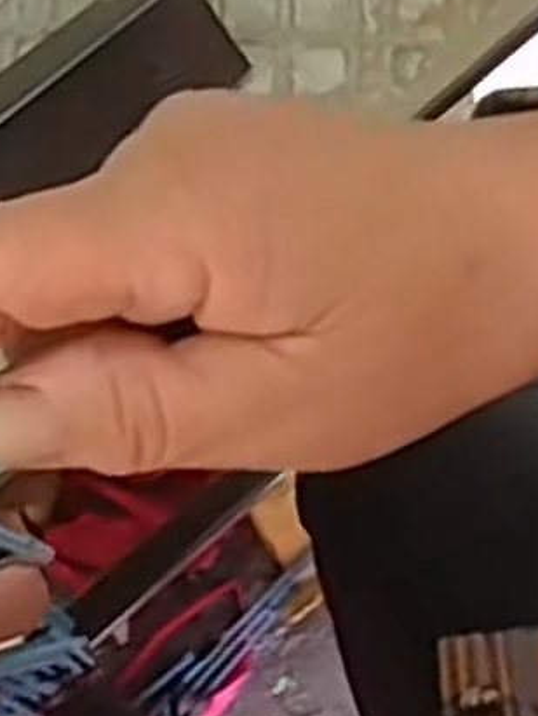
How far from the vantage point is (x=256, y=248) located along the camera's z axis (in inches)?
7.60

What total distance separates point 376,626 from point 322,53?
0.373 meters

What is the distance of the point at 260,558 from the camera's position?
1.082m

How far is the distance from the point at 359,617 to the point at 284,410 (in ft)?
1.591

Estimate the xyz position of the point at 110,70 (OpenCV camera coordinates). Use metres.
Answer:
(-0.043, -0.078, 0.339)

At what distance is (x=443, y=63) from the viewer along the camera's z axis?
0.363 metres

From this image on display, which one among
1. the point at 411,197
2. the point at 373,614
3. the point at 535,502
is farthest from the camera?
the point at 373,614

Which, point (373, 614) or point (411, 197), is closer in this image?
point (411, 197)

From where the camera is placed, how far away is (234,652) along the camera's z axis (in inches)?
42.18

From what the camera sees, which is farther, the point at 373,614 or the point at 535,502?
the point at 373,614

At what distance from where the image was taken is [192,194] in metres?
0.192

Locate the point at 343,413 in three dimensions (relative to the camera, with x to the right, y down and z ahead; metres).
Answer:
(0.012, 0.008, 0.206)

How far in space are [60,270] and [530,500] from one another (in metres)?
0.422

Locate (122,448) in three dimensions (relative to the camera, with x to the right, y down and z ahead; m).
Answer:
(-0.023, 0.014, 0.205)

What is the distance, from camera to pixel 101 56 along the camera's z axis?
0.336m

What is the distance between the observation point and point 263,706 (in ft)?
3.478

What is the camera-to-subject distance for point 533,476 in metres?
0.578

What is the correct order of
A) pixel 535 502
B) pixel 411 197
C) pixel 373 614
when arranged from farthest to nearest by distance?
pixel 373 614 > pixel 535 502 > pixel 411 197

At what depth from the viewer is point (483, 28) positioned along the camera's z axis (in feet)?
1.201

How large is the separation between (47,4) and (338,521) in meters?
0.361

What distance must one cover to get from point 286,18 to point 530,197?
0.556ft

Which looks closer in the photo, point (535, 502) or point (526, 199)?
point (526, 199)
